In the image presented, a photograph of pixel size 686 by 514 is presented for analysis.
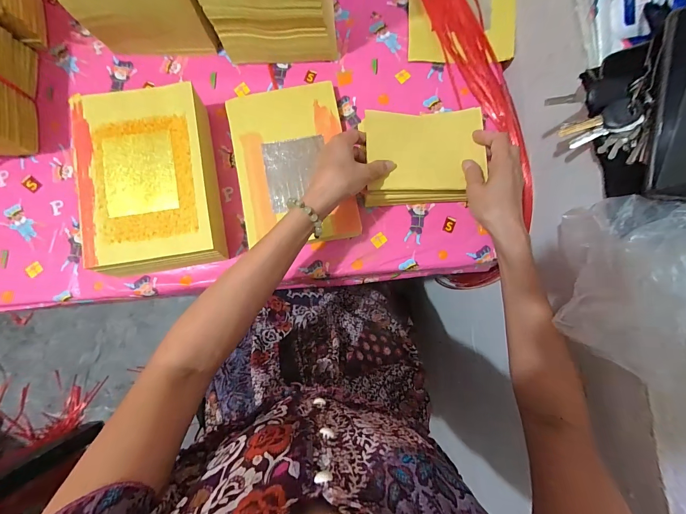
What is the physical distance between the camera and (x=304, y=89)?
1.510ft

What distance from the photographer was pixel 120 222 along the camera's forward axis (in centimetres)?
39.4

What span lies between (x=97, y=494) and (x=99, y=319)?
4.103ft

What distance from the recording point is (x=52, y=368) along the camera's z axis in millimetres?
1148

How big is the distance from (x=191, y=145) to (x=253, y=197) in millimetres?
101

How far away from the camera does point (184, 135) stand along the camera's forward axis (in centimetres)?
40.5

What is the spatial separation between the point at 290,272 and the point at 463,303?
0.466m

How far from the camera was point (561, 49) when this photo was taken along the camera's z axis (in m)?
0.385

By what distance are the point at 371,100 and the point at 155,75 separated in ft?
1.108

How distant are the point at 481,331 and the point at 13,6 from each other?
94.4cm

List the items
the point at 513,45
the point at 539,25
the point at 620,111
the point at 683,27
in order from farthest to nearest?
the point at 513,45 → the point at 539,25 → the point at 683,27 → the point at 620,111

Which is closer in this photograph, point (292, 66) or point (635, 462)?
point (635, 462)

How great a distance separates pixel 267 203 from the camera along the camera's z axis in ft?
1.444

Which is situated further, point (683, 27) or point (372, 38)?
point (372, 38)

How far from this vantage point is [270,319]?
0.617 meters

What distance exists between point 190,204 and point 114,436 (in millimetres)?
265

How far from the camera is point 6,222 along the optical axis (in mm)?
441

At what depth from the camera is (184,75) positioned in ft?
1.557

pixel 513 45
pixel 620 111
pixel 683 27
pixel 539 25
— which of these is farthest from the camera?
pixel 513 45

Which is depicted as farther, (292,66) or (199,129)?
(292,66)

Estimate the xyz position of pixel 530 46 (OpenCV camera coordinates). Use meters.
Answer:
(0.267, -0.299, 0.437)

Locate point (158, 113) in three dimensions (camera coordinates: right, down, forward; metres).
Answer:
(-0.244, -0.190, 0.408)

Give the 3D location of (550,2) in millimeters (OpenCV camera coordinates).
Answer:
(267, -328, 396)
